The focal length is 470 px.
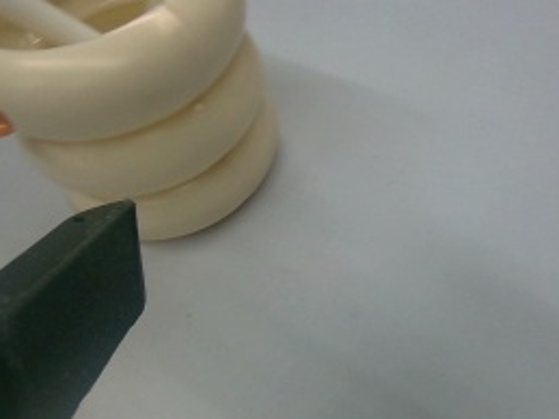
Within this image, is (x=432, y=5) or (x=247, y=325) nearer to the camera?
(x=247, y=325)

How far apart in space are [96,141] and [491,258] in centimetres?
15.2

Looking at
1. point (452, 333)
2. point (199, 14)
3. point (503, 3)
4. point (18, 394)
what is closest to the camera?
point (18, 394)

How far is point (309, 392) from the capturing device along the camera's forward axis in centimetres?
16.8

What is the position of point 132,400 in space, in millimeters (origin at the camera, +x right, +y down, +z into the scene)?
(-53, 70, 178)

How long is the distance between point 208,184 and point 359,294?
74 mm

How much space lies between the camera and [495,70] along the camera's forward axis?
238mm

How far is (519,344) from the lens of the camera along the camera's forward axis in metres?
0.162

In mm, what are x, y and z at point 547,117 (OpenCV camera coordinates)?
(129, -44, 214)

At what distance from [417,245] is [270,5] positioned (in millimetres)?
203

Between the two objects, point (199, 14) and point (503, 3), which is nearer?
point (199, 14)

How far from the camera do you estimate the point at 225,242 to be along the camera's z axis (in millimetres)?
210

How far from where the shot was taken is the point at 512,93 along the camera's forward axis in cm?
22.7

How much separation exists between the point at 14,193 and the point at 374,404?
0.675 feet

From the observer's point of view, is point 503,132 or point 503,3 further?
point 503,3

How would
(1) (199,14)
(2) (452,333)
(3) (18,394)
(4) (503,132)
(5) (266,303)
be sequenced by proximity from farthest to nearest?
(4) (503,132), (5) (266,303), (2) (452,333), (1) (199,14), (3) (18,394)

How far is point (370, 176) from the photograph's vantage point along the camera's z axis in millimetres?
216

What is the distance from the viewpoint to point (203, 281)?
0.201 meters

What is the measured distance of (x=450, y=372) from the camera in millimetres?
162

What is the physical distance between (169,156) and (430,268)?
0.109 metres

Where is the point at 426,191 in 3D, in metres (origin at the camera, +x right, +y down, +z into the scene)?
(0.066, -0.008, 0.205)

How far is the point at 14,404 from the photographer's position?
0.212 ft

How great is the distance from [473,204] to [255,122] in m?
0.099
